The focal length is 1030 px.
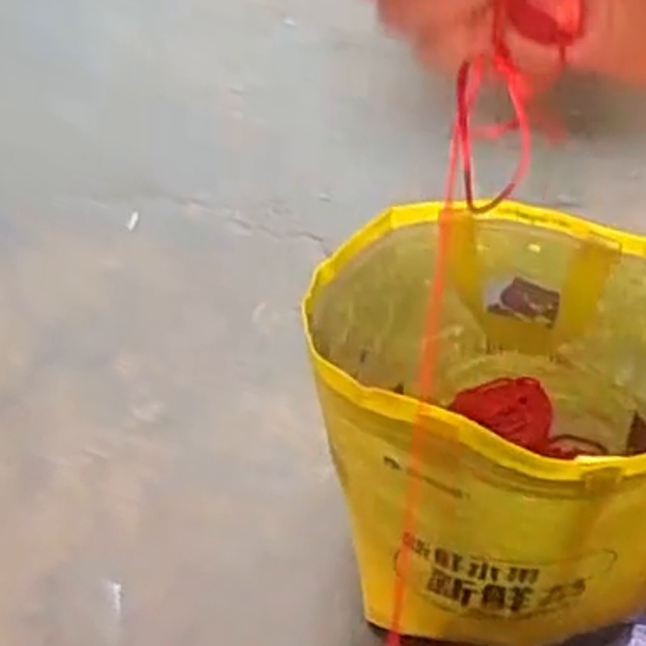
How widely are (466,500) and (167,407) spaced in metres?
0.389

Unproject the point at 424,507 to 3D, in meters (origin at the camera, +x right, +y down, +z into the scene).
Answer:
(0.062, 0.112, 0.618)

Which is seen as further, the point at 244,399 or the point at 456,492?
the point at 244,399

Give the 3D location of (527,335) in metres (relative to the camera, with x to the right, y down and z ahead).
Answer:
(0.159, 0.010, 0.787)

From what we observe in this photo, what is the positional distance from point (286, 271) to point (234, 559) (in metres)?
0.310

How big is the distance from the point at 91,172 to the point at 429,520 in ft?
2.106

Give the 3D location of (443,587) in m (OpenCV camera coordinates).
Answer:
(0.079, 0.174, 0.662)

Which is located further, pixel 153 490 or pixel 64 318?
pixel 64 318

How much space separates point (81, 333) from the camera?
0.982m

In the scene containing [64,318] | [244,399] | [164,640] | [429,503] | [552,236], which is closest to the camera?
[429,503]

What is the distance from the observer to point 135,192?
1094mm

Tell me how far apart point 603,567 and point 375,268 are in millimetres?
246

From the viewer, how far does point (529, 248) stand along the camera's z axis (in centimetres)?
69.8

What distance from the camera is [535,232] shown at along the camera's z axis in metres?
0.681

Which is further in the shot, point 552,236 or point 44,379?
point 44,379

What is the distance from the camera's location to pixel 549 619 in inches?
26.29

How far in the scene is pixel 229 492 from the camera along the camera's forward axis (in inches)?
33.06

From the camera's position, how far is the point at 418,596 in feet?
2.254

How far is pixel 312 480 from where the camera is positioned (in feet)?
2.694

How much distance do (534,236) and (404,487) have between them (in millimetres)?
196

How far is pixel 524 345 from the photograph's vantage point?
798 millimetres

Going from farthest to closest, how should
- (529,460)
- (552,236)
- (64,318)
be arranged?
1. (64,318)
2. (552,236)
3. (529,460)
